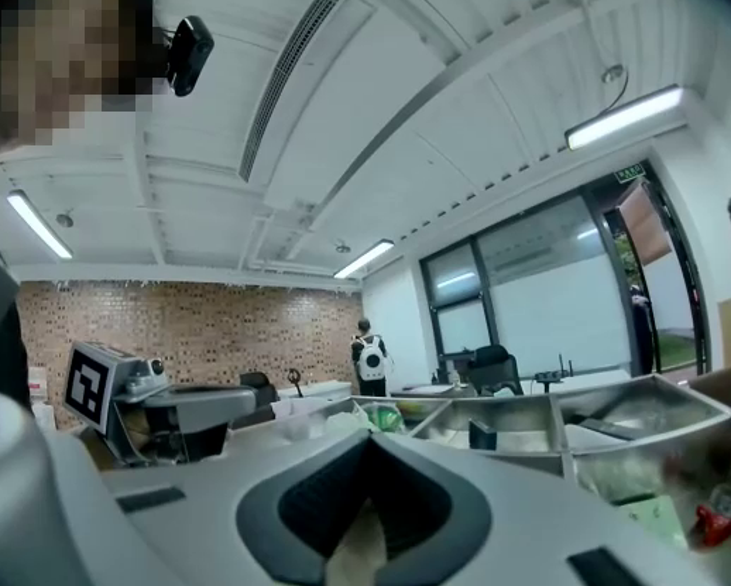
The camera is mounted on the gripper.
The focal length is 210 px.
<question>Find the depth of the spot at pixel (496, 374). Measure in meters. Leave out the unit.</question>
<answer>1.664</answer>
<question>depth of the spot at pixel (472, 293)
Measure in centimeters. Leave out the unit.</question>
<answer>288.5</answer>
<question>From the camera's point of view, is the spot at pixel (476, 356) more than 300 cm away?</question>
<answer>No.</answer>
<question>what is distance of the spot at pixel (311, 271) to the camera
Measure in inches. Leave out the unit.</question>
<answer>139.0</answer>
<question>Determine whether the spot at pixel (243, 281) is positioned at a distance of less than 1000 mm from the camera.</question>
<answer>No.</answer>
